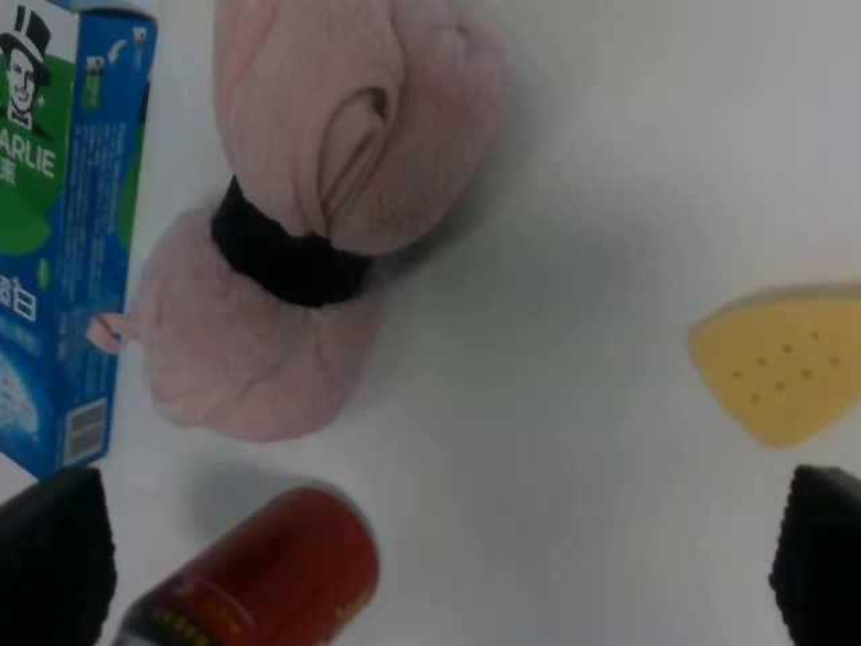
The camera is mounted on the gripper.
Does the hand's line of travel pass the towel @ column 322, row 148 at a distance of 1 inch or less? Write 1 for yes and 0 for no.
0
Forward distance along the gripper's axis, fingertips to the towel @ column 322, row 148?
14.8 centimeters ahead.
